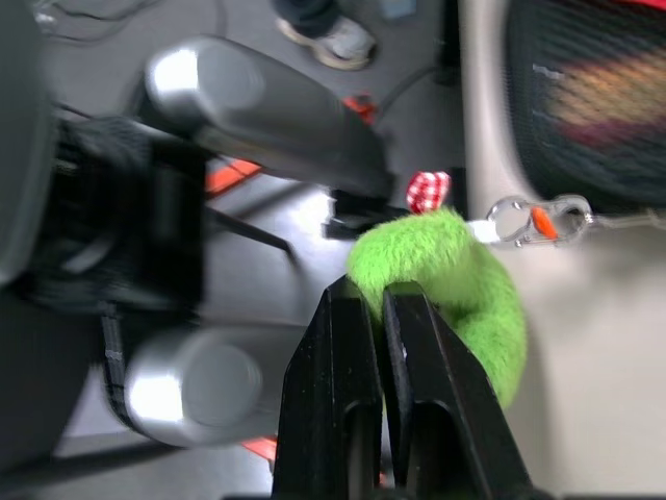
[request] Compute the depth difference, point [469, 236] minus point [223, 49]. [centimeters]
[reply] Around -18.8 centimetres
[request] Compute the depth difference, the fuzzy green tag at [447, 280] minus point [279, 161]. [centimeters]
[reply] Around -28.0 centimetres
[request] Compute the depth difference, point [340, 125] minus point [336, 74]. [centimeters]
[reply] Around -49.8 centimetres
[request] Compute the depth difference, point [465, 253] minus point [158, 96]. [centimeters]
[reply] Around -18.1 centimetres
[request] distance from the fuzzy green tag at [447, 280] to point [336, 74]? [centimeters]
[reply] Around 89.2 centimetres
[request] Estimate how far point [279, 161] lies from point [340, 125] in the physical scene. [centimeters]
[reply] Around 7.4 centimetres
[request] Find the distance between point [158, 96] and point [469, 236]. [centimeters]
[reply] Around 25.6 centimetres
